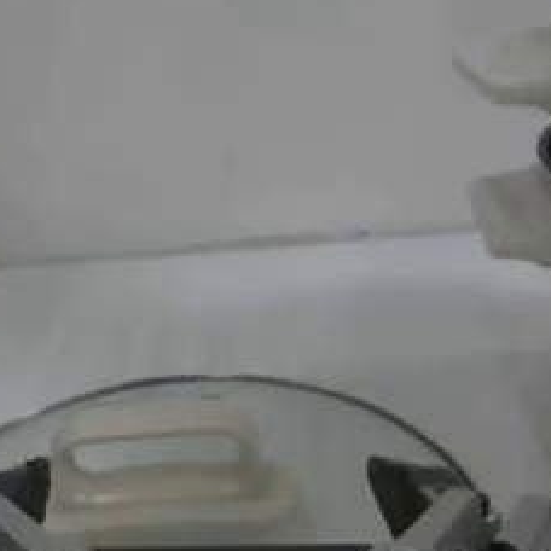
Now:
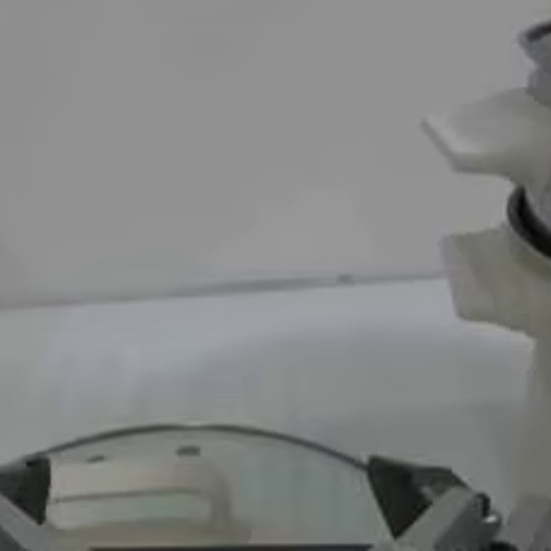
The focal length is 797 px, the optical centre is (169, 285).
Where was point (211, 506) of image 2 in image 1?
[238, 449]
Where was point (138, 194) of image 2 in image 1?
[154, 148]
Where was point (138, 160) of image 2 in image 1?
[154, 113]
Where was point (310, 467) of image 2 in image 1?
[332, 414]
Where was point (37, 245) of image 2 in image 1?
[52, 200]
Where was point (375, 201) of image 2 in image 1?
[394, 154]
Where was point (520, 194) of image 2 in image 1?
out of view
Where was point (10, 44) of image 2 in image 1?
out of view
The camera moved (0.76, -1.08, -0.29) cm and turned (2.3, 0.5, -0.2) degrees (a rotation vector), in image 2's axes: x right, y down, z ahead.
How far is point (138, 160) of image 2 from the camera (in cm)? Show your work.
In image 1: (154, 113)
Lens distortion: small
Corrected for the turn = (154, 113) rotated by (-2.3, -0.5, 0.2) degrees = (148, 146)
Disparity in y = 146 - 160 = -14 px
Pixels from centre = 146 - 285 = -139 px
Depth = (focal length * move down - pixels from centre * move ahead) / disparity = (797 * (-1.08) - (-139) * (-0.29)) / (-14) = (-860.76 - 40.31) / (-14) = -901.07 / (-14) = 64.4 cm
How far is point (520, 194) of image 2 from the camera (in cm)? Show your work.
In image 1: out of view, so can't triangulate
Depth ~ 34.0 cm
